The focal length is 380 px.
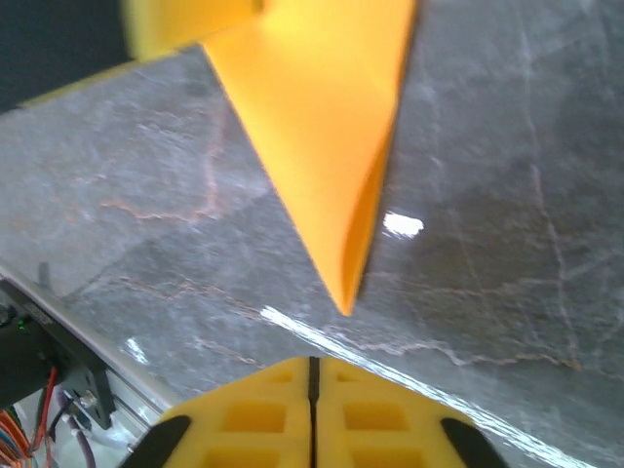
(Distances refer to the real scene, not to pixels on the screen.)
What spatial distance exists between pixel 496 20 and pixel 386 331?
0.080m

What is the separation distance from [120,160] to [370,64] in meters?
0.129

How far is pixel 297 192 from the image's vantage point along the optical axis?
11.0 cm

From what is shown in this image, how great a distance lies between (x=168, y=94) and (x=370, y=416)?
0.397 ft

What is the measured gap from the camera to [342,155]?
9.7 cm

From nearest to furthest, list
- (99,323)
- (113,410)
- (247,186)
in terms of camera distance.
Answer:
(247,186), (99,323), (113,410)

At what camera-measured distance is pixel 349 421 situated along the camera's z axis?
0.228 ft

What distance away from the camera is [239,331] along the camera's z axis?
15.5 cm

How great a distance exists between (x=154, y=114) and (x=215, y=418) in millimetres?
118

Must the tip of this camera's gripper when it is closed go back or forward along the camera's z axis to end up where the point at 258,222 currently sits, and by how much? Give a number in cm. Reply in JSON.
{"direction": "forward", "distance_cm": 3.3}

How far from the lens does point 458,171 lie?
83 mm

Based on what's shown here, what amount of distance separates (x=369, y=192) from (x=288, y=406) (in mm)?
54

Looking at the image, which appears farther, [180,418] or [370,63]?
[370,63]

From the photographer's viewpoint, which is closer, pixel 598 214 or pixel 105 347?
pixel 598 214

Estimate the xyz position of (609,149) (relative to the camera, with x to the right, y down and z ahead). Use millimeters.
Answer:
(52, -14, 66)

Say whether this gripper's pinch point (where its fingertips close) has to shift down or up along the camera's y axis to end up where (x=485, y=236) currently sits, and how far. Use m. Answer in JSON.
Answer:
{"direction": "up", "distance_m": 0.034}

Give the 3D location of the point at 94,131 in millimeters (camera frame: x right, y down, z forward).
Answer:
(-102, -46, 173)

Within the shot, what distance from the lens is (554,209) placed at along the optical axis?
7.4 cm

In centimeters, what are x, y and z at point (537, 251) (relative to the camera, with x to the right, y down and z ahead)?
(4.6, 0.4, 7.8)

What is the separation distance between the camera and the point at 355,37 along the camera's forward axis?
3.35 inches

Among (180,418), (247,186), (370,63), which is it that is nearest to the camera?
(180,418)

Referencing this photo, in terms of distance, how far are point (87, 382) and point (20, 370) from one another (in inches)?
2.38

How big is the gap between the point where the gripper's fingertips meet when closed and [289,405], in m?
0.027

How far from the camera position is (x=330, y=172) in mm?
101

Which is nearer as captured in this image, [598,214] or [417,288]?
[598,214]

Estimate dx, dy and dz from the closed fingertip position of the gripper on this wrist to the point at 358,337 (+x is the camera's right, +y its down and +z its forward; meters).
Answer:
(0.013, -0.002, 0.023)

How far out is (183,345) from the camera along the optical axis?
0.190 meters
